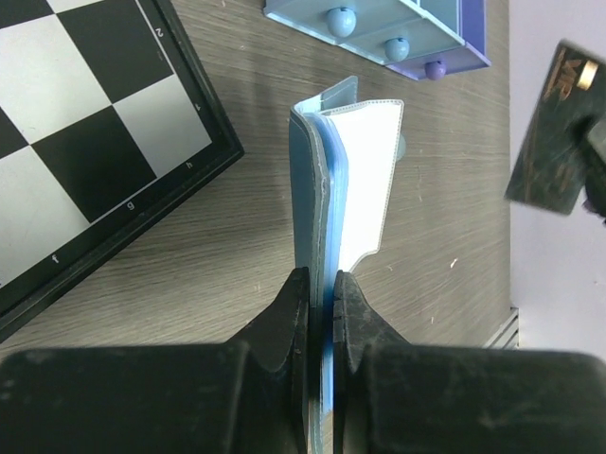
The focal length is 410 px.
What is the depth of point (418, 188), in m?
0.44
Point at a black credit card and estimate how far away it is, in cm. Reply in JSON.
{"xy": [584, 80], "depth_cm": 21.6}
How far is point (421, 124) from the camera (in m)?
0.44
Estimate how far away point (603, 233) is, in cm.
67.8
